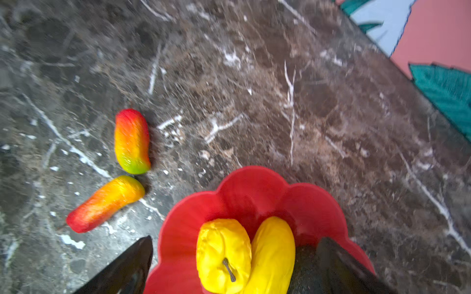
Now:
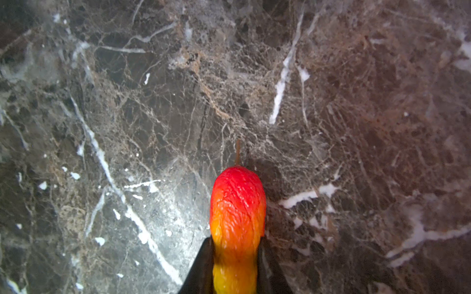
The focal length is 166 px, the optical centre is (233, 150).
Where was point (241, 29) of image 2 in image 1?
[130, 52]
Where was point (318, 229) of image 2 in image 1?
[176, 135]
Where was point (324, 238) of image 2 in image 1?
[178, 138]
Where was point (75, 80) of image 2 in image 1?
[24, 83]
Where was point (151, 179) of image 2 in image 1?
[85, 129]
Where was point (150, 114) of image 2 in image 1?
[81, 97]
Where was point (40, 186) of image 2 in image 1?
[3, 147]
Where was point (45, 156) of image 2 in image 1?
[4, 129]
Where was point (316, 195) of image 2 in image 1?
[173, 121]
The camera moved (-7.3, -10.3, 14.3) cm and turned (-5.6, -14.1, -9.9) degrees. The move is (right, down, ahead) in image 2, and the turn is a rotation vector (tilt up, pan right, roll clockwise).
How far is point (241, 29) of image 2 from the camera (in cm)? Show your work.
Same point in image 1: (130, 52)
Lens distortion: small, but non-square pixels can throw off triangulation
Depth ≈ 13.0 cm
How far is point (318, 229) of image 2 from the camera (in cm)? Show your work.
Same point in image 1: (176, 135)
Lens distortion: small, but non-square pixels can throw off triangulation
Depth ≈ 11.0 cm
